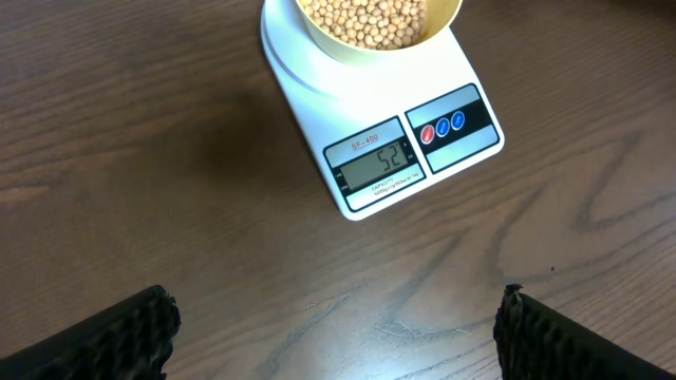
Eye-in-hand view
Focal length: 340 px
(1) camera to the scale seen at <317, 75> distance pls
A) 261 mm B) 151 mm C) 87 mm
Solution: A
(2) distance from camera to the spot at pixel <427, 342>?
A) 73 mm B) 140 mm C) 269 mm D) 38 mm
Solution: C
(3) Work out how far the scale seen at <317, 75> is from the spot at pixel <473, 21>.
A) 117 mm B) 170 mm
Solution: B
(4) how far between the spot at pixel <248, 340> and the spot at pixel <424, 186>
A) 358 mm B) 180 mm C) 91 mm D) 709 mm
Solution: B
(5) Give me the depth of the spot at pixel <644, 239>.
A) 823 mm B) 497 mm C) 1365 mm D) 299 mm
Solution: D
